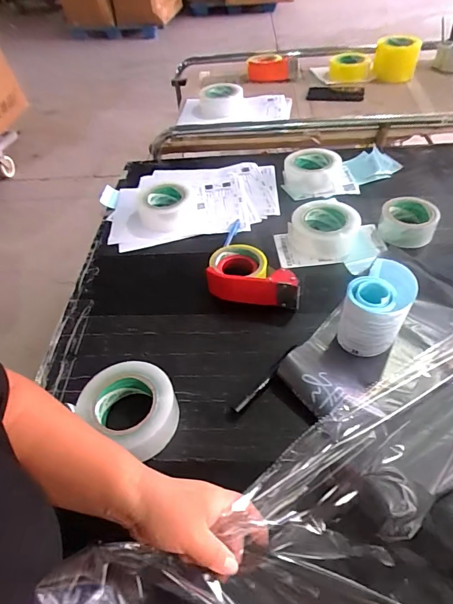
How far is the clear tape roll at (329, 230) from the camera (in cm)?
76.4
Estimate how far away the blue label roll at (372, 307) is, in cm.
57.6
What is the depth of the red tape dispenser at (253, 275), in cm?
67.8
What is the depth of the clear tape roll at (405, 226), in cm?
75.7
